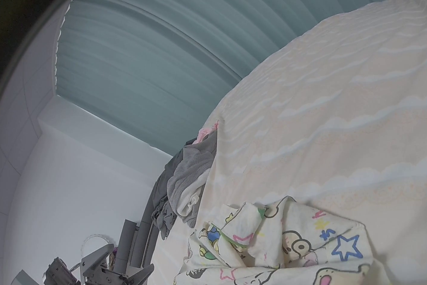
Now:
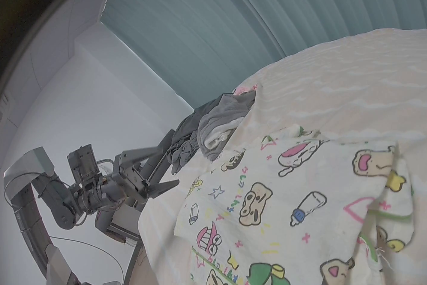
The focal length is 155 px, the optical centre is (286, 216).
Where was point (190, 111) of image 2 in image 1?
[169, 159]
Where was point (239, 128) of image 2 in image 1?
[208, 184]
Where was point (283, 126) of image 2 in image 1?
[249, 180]
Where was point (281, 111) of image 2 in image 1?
[245, 154]
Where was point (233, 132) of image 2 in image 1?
[203, 190]
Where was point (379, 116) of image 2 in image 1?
[369, 140]
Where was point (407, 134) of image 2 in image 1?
[422, 168]
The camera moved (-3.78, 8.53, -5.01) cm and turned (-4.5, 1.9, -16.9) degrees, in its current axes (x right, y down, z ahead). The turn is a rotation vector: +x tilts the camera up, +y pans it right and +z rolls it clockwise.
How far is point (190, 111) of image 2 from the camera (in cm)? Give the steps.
Same point in image 1: (169, 159)
Lens distortion: too large to triangulate
Depth by eye ~ 181.2 cm
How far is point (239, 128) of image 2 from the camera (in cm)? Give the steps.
Same point in image 1: (208, 184)
Lens distortion: too large to triangulate
Depth by eye ~ 39.6 cm
